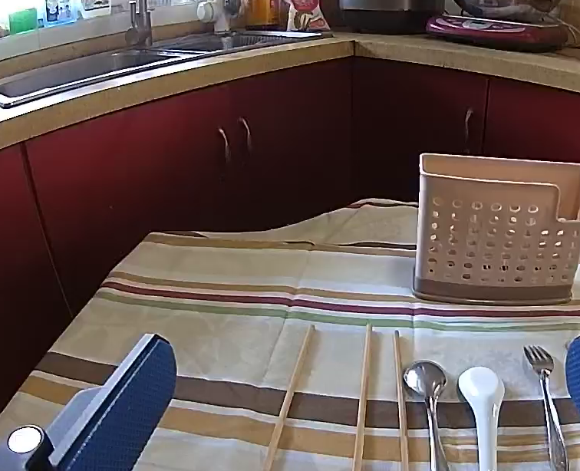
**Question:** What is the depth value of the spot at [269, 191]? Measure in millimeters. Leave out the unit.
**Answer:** 1041

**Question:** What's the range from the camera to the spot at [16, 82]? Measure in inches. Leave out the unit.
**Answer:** 37.9

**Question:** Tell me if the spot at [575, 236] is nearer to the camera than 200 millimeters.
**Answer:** No

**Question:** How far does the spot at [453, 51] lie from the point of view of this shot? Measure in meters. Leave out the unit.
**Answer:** 0.905

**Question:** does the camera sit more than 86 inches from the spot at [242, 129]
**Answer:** No

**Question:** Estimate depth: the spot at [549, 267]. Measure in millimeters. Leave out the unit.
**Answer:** 449

